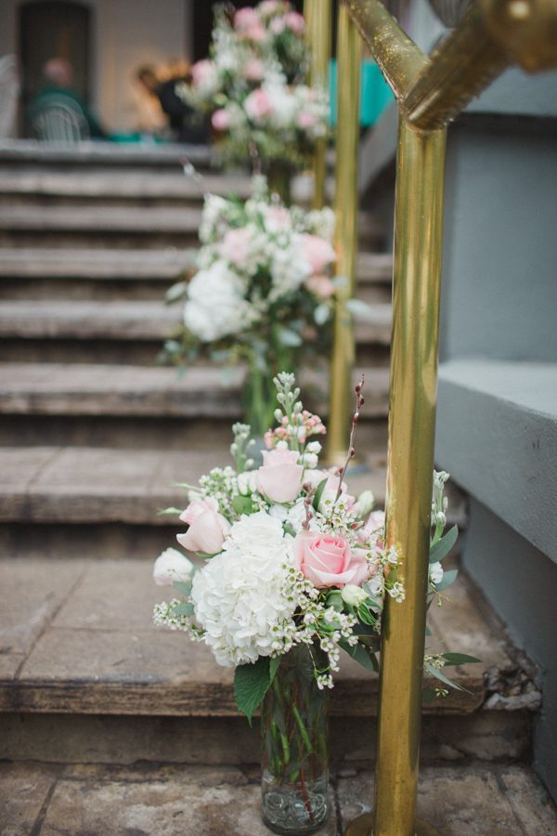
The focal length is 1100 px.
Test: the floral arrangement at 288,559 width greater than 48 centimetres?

no

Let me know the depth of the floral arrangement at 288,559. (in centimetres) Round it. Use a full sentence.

The floral arrangement at 288,559 has a depth from the camera of 125 centimetres.

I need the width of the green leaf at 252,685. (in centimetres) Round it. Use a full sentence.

The width of the green leaf at 252,685 is 4 centimetres.

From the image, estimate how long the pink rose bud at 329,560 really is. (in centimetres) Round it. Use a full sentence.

The longest visible dimension of the pink rose bud at 329,560 is 9 centimetres.

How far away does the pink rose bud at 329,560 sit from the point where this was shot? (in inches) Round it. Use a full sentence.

The depth of the pink rose bud at 329,560 is 49 inches.

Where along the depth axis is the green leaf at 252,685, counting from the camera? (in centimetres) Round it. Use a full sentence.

From the lens, the green leaf at 252,685 is about 128 centimetres away.

